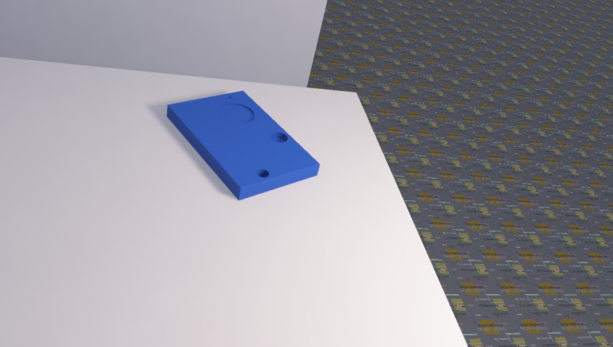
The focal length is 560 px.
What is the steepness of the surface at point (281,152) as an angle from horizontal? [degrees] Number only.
0
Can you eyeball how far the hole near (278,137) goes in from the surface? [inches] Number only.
0.4
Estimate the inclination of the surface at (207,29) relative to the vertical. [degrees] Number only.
0
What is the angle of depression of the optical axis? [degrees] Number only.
37
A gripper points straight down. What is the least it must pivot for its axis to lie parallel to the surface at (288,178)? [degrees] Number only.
1
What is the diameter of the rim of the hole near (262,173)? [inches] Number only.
0.6
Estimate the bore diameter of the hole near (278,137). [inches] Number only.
1.0
